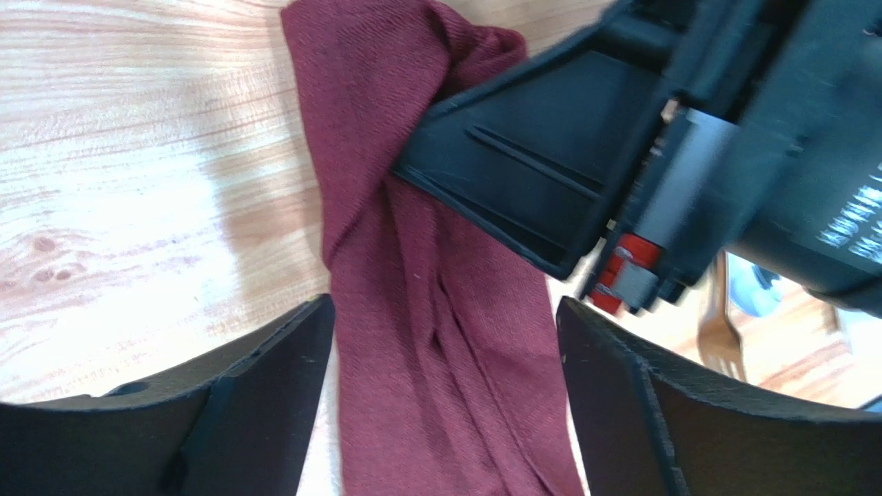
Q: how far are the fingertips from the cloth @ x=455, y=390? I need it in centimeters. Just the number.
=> 7.0
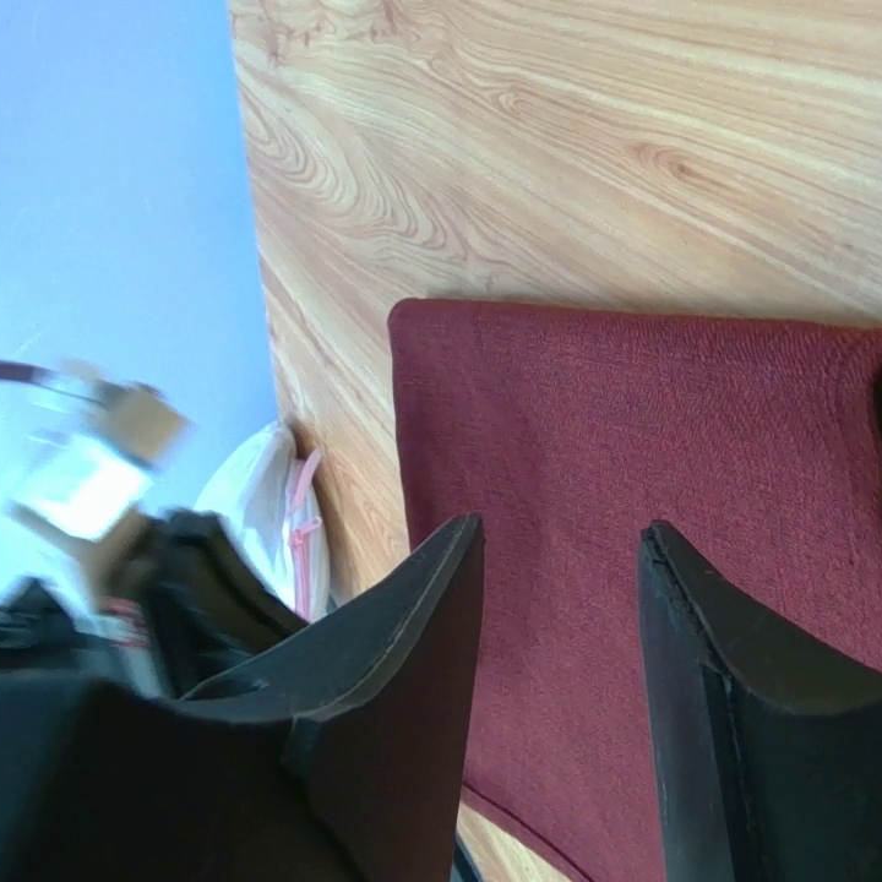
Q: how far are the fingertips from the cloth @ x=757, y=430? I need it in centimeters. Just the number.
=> 5.9
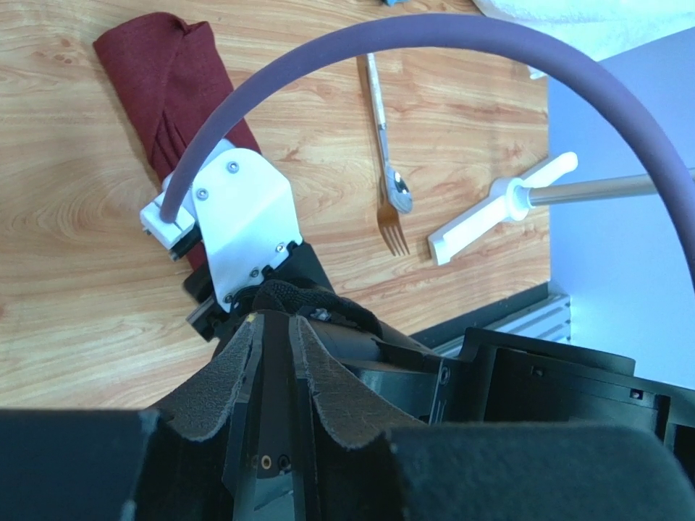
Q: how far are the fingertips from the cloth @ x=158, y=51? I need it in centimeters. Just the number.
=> 24.5
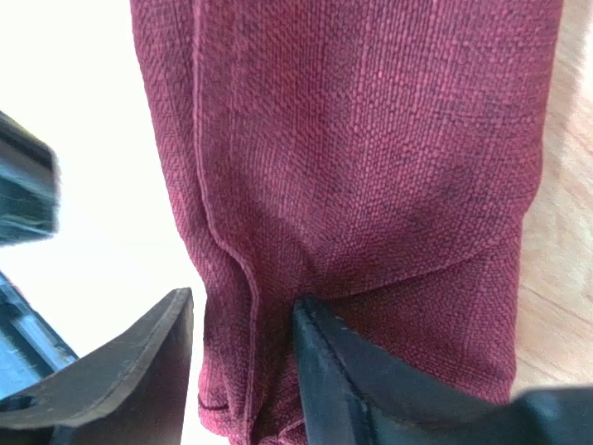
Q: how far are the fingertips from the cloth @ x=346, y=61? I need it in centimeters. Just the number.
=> 7.1
